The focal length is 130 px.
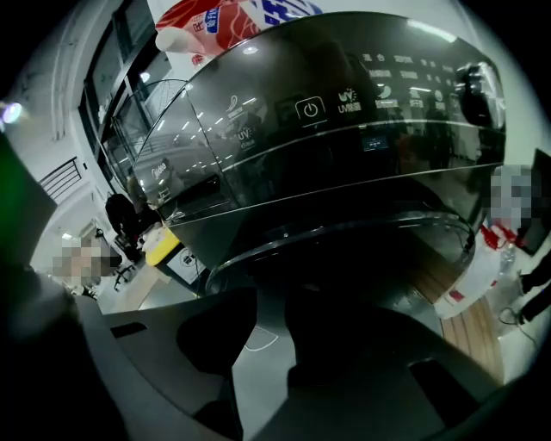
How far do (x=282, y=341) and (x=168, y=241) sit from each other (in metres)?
0.82

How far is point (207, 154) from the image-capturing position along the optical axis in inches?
4.17

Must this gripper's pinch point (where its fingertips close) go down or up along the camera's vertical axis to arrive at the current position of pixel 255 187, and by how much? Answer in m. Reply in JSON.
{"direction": "up", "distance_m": 0.086}

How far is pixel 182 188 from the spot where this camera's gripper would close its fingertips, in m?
0.15

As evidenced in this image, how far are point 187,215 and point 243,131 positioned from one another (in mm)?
151

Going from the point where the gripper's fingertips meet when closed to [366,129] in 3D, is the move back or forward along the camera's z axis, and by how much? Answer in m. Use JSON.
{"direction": "back", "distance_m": 0.041}

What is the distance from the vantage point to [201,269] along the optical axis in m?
0.77

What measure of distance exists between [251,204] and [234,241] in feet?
0.25

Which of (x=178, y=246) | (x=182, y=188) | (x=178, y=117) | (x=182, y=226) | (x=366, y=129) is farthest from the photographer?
(x=178, y=246)

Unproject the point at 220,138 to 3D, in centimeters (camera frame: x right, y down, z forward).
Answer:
(-4.4, -7.2, 9.4)

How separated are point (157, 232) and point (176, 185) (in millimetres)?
1099

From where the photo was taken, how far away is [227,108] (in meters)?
0.08

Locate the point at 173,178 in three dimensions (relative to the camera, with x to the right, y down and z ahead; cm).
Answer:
(-12.6, -5.6, 13.7)

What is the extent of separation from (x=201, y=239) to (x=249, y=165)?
0.16m

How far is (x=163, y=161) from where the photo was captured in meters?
0.12

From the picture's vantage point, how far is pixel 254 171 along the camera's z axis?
0.349ft

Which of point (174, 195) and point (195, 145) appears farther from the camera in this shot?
point (174, 195)

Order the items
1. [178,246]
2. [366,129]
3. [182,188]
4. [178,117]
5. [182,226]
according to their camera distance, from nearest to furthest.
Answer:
[366,129] < [178,117] < [182,188] < [182,226] < [178,246]

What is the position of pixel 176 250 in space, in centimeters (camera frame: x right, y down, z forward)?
(-54.9, 15.5, 63.2)

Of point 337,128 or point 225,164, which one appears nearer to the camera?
point 337,128

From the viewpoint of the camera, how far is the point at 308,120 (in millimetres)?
72

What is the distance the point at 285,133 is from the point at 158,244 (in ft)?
2.95

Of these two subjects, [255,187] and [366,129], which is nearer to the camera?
[366,129]

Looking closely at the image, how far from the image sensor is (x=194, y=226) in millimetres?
187

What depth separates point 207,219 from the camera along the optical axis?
165 millimetres

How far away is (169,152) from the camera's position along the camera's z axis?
0.11 m

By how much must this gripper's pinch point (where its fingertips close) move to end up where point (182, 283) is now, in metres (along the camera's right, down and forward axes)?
(-0.570, 0.339, 0.588)
